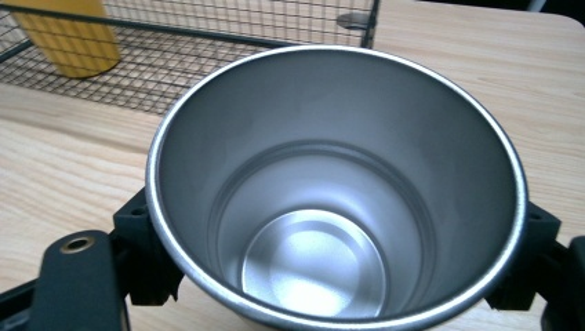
distance camera to the spot at [97, 28] (millimetres): 267
distance camera to the yellow cup at [73, 42] (millimetres): 258
farther from viewpoint the steel cup at [331, 200] vs the small grey round disc at [355, 19]: small grey round disc
the steel cup at [331, 200] to the yellow cup at [73, 42] straight line (millimetres): 274
measured depth of the spot at [17, 166] (millimetres): 214
the spot at [123, 182] z distance from camera (millimetres): 203
